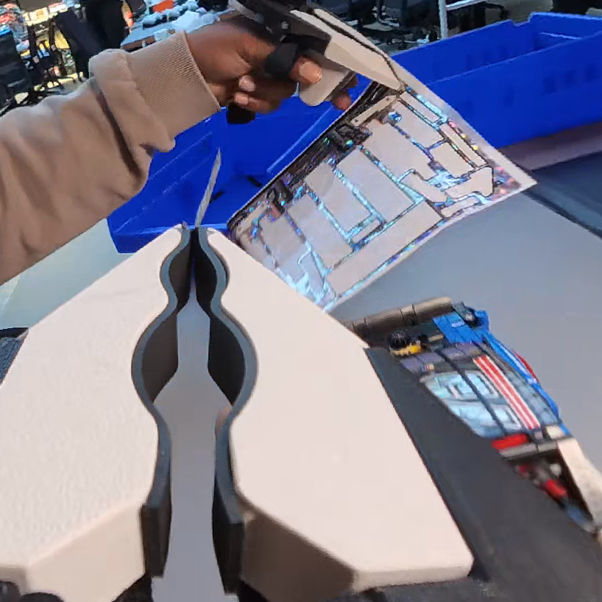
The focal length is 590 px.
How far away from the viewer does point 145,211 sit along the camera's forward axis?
703 millimetres

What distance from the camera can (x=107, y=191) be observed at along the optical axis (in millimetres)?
546

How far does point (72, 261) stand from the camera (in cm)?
74.6

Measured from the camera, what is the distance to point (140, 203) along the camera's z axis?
0.698 meters

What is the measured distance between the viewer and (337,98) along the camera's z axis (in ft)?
1.683

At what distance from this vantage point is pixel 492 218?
0.603 meters

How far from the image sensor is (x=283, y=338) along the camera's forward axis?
9.7 centimetres

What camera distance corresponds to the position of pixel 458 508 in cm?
7.5
